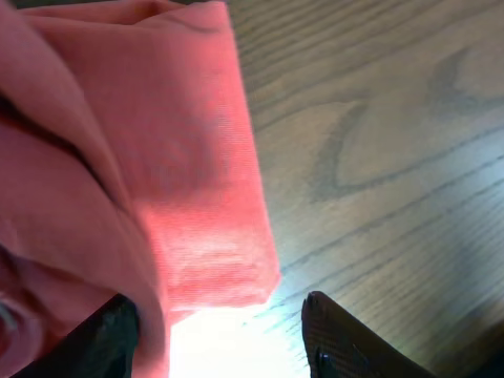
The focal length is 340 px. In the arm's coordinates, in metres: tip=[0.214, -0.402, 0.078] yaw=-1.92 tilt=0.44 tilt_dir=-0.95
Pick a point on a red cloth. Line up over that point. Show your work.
Red cloth: at (65, 113)
Going straight down, the gripper lands at: (186, 257)
Error right in the picture ≈ -0.044 m
Error up in the picture ≈ 0.056 m
Picture right, in the arm's axes = (cos(yaw), sin(yaw)) = (cos(-1.92), sin(-1.92)) = (-0.342, -0.940)
Picture up, in the arm's axes = (-sin(yaw), cos(yaw)) = (0.940, -0.342)
Move = error right × picture right + error up × picture up = -0.044 × (-0.342, -0.940) + 0.056 × (0.940, -0.342) = (0.068, 0.022) m
Target = tip + move = (0.214, -0.402) + (0.068, 0.022) = (0.282, -0.380) m
Distance to move = √(0.068² + 0.022²) = 0.071 m
Lined up to begin with (within 0.02 m)? 0.071 ≥ 0.02, so no
